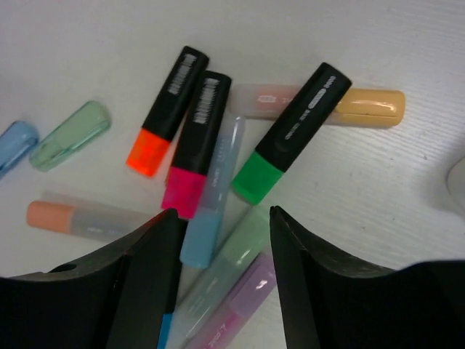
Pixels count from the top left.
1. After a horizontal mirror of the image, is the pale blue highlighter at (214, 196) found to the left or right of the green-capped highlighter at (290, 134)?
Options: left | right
right
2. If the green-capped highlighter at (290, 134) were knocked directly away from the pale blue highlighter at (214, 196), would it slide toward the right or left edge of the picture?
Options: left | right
right
